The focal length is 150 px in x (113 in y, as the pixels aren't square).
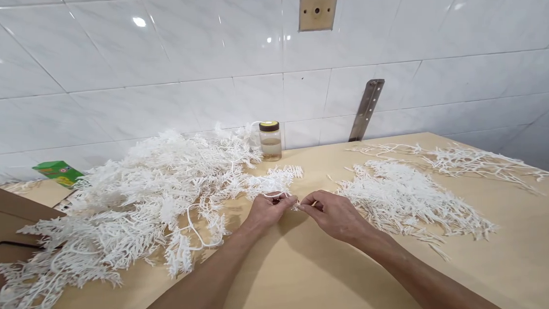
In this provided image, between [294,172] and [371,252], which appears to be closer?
[371,252]

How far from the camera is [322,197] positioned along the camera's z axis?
0.988 ft

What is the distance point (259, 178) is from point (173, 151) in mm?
232

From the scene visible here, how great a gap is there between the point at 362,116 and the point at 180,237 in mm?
735

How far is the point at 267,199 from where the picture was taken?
0.336m

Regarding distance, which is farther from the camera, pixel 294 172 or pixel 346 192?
pixel 294 172

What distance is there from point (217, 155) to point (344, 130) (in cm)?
51.0

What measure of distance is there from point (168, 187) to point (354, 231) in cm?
37.9

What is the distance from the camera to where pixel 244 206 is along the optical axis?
0.404 meters

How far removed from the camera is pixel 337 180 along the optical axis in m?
0.472

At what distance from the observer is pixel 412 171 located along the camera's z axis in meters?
0.483

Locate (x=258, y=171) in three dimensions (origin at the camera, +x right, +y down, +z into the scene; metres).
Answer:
(-0.056, 0.076, 0.524)

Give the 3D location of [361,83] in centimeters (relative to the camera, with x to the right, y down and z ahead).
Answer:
(28.0, -30.6, 52.5)

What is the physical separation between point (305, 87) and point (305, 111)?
0.102 m

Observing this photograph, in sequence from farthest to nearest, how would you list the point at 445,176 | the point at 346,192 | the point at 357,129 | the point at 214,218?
1. the point at 357,129
2. the point at 445,176
3. the point at 346,192
4. the point at 214,218

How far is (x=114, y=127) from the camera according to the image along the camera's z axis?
45.9 centimetres

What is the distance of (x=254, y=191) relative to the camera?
0.371 m

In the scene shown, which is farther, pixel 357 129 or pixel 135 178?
pixel 357 129

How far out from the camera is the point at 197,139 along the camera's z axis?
0.488 meters

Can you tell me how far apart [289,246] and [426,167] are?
0.532 m

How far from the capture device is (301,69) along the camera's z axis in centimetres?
46.1

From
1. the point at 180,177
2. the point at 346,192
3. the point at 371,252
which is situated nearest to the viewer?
the point at 371,252

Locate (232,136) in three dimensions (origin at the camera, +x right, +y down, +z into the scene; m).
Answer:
(-0.141, -0.078, 0.509)
